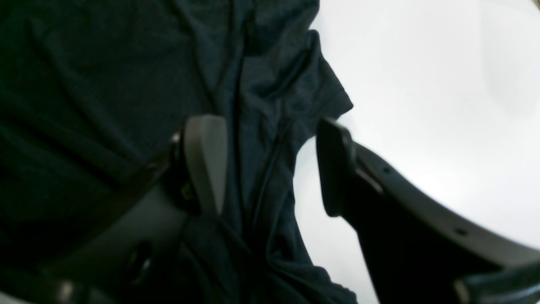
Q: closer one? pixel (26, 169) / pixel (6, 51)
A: pixel (26, 169)
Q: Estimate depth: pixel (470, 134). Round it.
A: ~22 cm
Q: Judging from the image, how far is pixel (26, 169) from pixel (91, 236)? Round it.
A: ~17 cm
